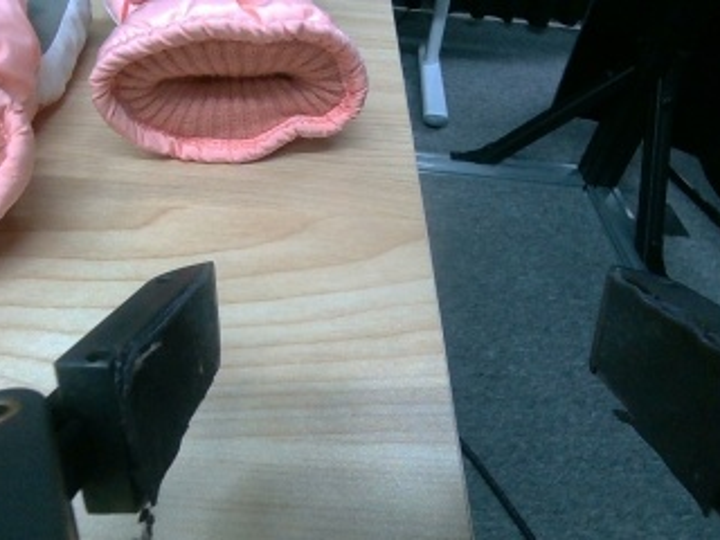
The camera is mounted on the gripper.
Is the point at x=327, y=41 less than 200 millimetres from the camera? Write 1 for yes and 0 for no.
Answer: 1
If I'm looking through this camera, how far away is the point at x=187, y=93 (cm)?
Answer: That's 18.3 centimetres.
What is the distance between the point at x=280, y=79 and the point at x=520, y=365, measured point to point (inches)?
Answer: Best guess: 30.7 inches.
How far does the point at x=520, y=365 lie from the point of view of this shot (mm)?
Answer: 862 millimetres, roughly.
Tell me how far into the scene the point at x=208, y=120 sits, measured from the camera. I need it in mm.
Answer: The depth is 188 millimetres.
